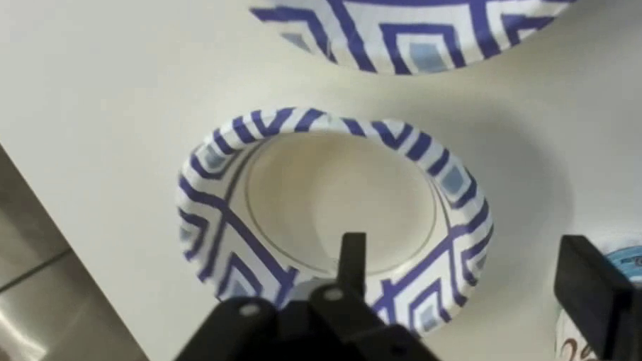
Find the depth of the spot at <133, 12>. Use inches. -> about 9.8 inches
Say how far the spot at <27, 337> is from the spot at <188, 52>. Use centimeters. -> about 200.2 centimeters
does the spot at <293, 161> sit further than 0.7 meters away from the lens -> no
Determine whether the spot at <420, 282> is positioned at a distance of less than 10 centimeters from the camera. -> no
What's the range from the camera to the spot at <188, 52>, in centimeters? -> about 25.3 centimeters
